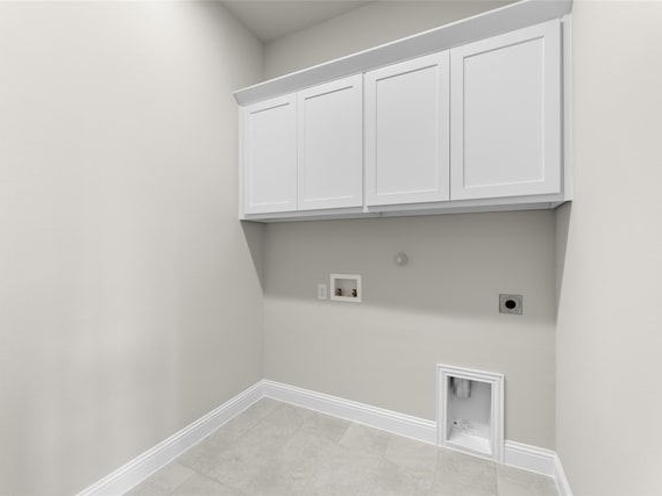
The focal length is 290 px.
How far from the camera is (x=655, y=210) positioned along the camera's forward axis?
72cm

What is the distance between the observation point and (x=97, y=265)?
1313 millimetres

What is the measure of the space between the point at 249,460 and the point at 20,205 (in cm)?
164

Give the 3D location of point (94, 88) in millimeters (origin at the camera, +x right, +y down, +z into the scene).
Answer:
(-1076, -725, 1303)

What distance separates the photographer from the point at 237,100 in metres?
2.10

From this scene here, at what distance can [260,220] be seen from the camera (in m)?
2.18

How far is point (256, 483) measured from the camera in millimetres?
1475

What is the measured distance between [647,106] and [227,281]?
207cm

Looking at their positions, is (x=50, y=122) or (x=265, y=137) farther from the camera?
(x=265, y=137)

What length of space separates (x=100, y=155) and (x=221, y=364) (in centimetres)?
143

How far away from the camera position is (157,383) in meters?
1.59

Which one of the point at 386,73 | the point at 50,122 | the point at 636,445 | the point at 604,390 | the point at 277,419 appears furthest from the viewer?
the point at 277,419

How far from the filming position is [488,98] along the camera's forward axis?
1428 millimetres

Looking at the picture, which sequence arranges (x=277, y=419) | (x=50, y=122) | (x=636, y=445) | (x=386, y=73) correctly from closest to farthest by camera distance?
1. (x=636, y=445)
2. (x=50, y=122)
3. (x=386, y=73)
4. (x=277, y=419)

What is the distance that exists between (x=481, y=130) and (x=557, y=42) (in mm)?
440

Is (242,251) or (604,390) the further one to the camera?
(242,251)

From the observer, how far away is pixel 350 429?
1.95 meters

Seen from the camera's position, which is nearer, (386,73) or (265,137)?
(386,73)

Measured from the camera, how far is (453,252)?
1.79 metres

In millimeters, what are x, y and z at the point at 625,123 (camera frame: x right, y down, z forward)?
(842, -356, 866)

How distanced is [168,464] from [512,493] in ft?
5.86

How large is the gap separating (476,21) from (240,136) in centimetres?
155

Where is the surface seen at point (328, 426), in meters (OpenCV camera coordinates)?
(-0.02, 1.20, 1.97)
